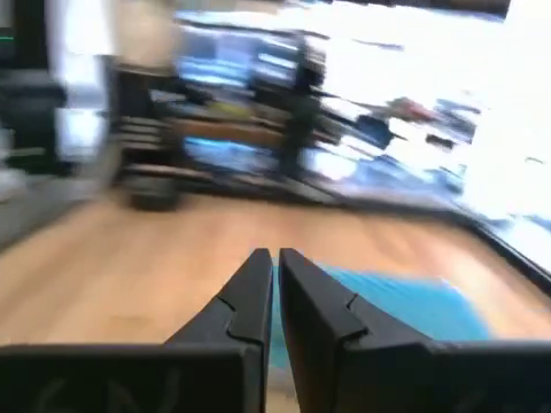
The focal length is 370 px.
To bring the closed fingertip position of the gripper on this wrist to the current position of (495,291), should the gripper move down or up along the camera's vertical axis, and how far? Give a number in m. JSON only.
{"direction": "down", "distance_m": 0.105}

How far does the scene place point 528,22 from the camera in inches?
52.67

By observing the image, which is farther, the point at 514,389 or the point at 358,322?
the point at 358,322

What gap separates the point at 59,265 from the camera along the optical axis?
0.428 metres

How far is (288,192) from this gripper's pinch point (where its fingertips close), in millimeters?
688

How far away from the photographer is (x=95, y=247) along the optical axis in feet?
1.590

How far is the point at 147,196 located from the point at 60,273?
25.7cm

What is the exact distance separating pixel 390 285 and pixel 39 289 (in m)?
0.378

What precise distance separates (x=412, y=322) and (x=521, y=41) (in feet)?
4.669

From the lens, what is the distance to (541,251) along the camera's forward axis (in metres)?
0.690

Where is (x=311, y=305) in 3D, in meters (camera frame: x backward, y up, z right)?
(-0.075, -0.020, 0.007)

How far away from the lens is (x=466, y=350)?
0.036 m

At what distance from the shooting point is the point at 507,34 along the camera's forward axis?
54.01 inches

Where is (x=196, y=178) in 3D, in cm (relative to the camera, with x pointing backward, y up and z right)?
(-76.1, 5.8, -16.4)

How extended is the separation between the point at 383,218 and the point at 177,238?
447mm

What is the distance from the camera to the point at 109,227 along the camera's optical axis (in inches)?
21.56

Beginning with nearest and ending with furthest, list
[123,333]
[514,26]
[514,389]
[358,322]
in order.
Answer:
[514,389] < [358,322] < [123,333] < [514,26]

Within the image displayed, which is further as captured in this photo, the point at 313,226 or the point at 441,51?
the point at 441,51

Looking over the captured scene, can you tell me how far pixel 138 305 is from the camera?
384 millimetres

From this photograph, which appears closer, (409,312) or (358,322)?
(358,322)

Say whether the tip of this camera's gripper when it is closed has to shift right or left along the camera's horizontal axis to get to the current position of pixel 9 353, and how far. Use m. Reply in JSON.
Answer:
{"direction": "left", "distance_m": 0.026}

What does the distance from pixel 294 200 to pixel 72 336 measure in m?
0.530

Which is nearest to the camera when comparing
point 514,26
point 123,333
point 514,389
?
point 514,389

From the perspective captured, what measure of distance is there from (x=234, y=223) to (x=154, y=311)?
279 mm

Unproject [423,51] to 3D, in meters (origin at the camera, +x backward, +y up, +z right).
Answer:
(-1.489, 0.605, 0.570)

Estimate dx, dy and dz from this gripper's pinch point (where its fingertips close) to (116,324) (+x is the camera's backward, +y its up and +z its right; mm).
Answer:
(-242, -96, -158)

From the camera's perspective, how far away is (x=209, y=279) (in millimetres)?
458
